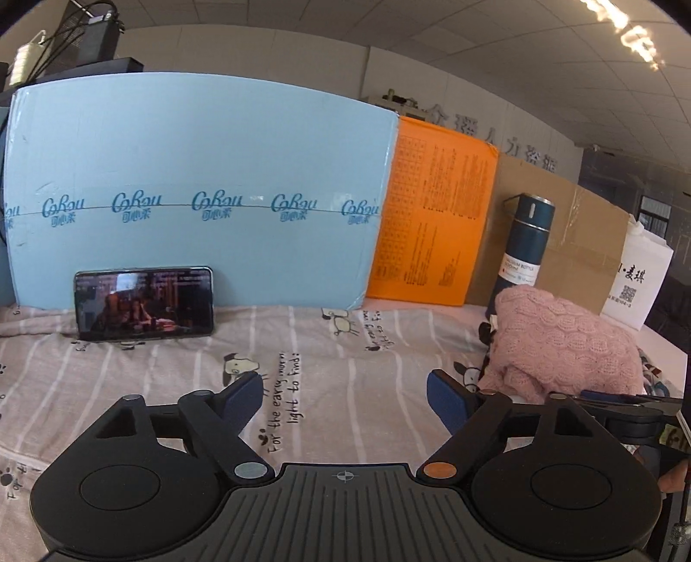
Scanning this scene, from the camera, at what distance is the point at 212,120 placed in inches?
10.69

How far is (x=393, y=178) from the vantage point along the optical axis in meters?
0.46

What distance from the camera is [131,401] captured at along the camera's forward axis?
0.08 m

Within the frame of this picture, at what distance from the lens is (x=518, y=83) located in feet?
10.14

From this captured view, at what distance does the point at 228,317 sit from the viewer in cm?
35.9

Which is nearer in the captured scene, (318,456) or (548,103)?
(318,456)

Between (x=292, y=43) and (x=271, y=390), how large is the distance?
14.058 ft

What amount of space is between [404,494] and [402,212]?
462mm

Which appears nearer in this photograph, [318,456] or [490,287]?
[318,456]

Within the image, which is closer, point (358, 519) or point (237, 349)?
point (358, 519)

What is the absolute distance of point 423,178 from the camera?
46.0cm

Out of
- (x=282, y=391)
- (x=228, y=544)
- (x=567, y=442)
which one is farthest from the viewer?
(x=282, y=391)

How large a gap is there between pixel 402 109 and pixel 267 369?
400.5 cm

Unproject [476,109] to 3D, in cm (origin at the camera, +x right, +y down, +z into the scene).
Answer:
(192.5, -279.0, 391.6)

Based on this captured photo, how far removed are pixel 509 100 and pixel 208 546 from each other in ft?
18.16

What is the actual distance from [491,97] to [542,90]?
998 mm

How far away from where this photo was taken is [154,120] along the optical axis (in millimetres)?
242

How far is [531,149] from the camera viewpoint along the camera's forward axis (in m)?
4.40

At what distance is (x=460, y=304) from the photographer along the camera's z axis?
55.1cm

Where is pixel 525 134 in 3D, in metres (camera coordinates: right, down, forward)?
(2.965, -2.715, 4.257)

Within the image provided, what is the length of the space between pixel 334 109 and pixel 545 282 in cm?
52.0

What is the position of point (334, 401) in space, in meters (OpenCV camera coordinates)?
(-0.010, 0.086, 0.257)

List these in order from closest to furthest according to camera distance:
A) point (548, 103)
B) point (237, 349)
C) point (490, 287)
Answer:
point (237, 349)
point (490, 287)
point (548, 103)
